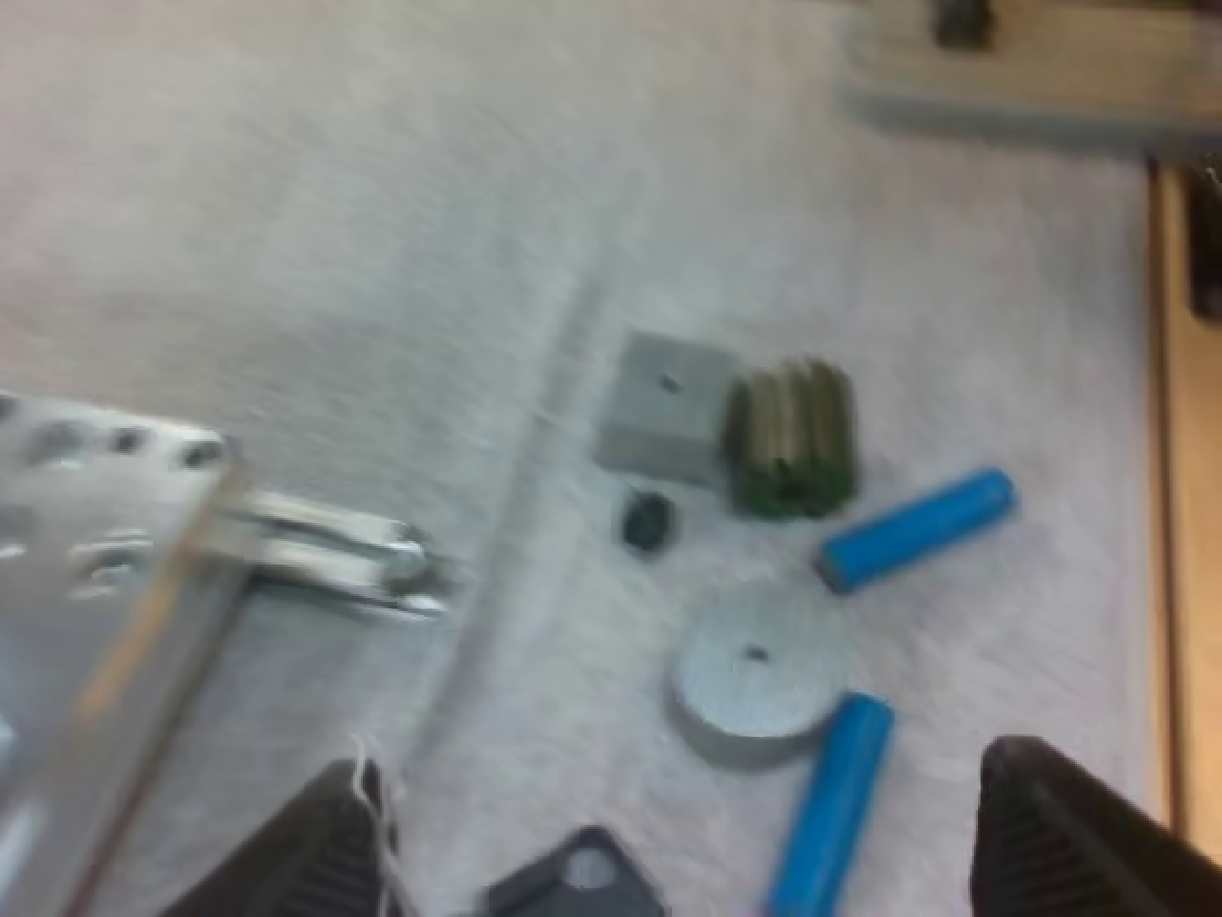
Question: As the frame is displayed, does the knurled silver disc sit down or up from the cylinder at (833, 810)?
Answer: up

Question: Is the width of the knurled silver disc small enough for fingers that open to 81 millimeters? (Y/N)
Answer: Y.

Question: The camera is staying still. Which way should the cylinder move so it's centred from side to side in the photo?
Answer: left

